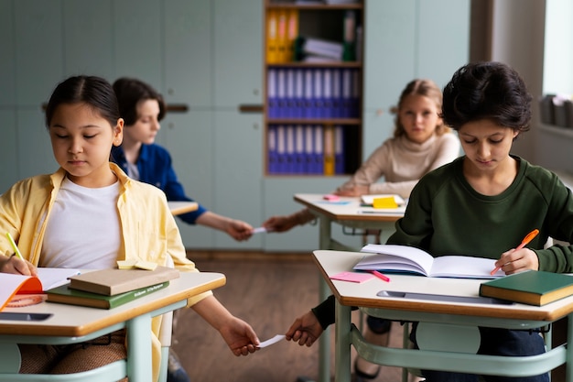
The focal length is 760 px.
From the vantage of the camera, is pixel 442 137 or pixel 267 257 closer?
pixel 442 137

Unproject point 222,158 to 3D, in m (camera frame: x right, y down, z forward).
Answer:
(-0.46, -0.24, 5.45)

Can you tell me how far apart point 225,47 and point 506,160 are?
362 centimetres

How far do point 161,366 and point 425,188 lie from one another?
827 millimetres

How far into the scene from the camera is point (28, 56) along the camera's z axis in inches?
214

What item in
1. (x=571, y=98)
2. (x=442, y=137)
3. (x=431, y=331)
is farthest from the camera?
(x=571, y=98)

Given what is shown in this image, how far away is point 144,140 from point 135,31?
2.20m

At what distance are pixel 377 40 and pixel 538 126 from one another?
1.23 meters

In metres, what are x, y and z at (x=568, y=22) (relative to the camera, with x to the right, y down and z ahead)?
(1.76, -1.05, 4.73)

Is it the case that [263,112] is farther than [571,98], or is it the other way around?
[263,112]

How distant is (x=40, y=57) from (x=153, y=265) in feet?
13.8

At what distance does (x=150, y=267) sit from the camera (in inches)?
64.7

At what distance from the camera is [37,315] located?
1.41 metres

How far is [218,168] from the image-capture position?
546 centimetres

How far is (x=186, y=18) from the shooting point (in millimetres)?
5328

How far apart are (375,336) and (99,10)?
337cm

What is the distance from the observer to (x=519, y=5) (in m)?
5.23

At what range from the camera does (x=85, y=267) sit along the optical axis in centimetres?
193

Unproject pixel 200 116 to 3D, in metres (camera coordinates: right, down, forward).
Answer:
(-0.62, -0.53, 5.42)

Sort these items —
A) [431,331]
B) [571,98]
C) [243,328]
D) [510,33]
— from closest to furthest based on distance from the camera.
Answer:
[431,331] < [243,328] < [571,98] < [510,33]

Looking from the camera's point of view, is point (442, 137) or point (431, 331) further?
point (442, 137)

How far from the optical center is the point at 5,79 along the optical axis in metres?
5.45

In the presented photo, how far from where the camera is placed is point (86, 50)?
17.7ft
